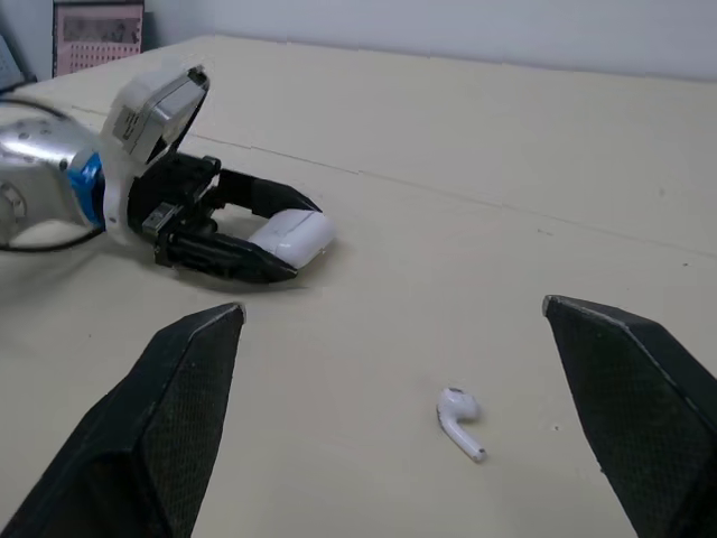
Query: Give me the direct distance from the point at (586, 408) to the point at (29, 274).
A. 64 centimeters B. 34 centimeters C. 18 centimeters D. 120 centimeters
Result: B
Query: I want to know how far the point at (687, 259) is from the camera.
A. 28 centimeters B. 15 centimeters C. 8 centimeters
Result: A
Query: Pick the farther one: the point at (154, 133) or the point at (29, 274).
A. the point at (154, 133) B. the point at (29, 274)
Result: B
Query: What's the additional depth of the point at (119, 30) compared with the point at (224, 265)?
A. 44 centimeters B. 68 centimeters
Result: B
Query: Is the separation between the point at (360, 189) and the camera under 20 centimeters?
A. No B. Yes
Result: A
Query: What's the camera depth reading for the point at (586, 408)?
A. 6 centimeters B. 13 centimeters C. 4 centimeters D. 9 centimeters
Result: D
